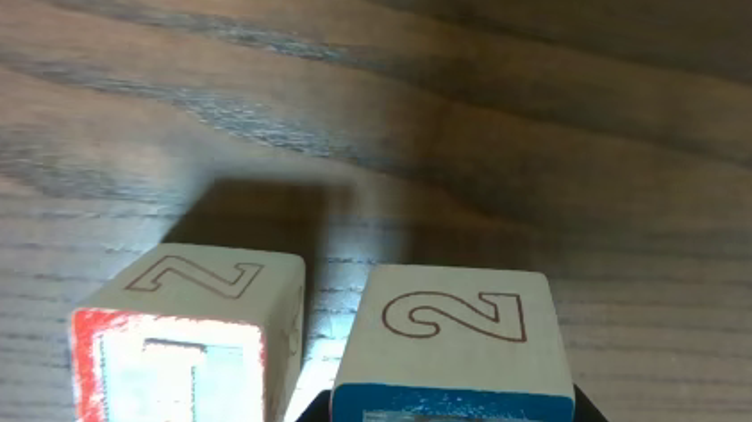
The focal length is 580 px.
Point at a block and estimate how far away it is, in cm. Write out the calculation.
Pixel: (452, 394)
Edges: (333, 405), (572, 405)
Apparent size = 572 - 333 = 239 px
Physical size ~ 3.0 cm
Distance from the camera = focal length * physical size / apparent size = 580 * 3.0 / 239 = 7.3 cm
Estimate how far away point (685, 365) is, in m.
0.13
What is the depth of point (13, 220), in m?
0.12
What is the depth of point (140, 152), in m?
0.11
